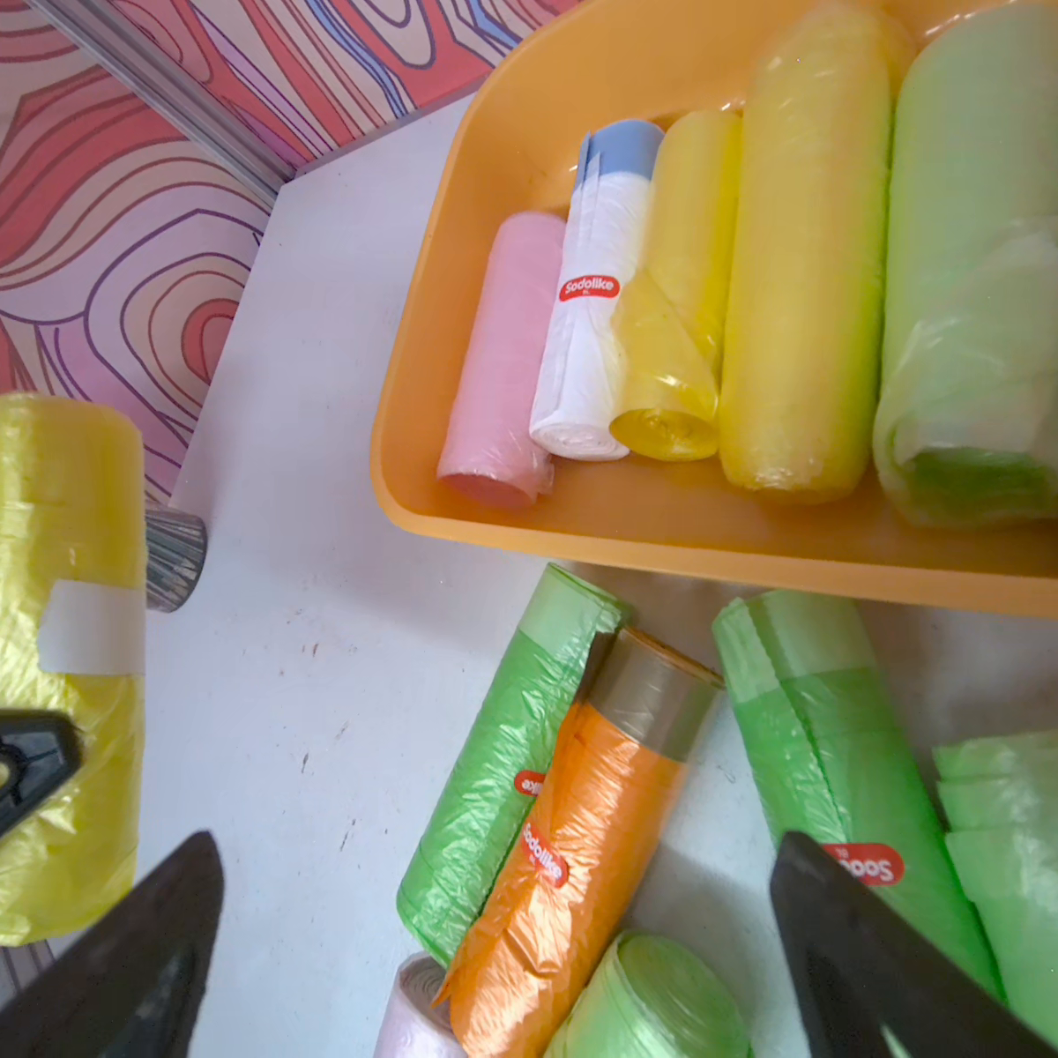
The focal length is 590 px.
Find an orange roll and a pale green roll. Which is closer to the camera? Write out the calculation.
Orange roll: at (526, 960), depth ≈ 20.8 cm
Pale green roll: at (996, 321), depth ≈ 15.6 cm
Comparison: 15.6 < 20.8
Closer: pale green roll
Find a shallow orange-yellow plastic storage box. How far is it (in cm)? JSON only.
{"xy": [656, 60], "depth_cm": 28.5}
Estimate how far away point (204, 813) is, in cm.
41.2
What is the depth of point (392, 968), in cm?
28.5
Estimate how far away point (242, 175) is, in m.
0.66
